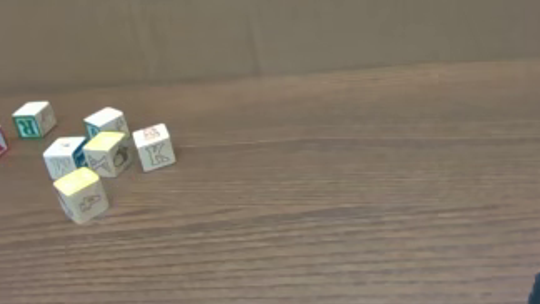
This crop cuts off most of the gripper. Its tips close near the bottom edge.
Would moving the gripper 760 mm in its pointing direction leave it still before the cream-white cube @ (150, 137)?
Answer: Nope.
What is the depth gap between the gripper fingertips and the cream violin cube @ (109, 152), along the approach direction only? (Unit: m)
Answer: 0.349
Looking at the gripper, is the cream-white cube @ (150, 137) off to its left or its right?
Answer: left
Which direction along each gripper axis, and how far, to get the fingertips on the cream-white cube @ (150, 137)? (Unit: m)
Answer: 0.115 left, 0.172 down, 0.360 forward
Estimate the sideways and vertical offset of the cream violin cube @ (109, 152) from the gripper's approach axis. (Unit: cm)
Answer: 15.1 left, 18.2 down
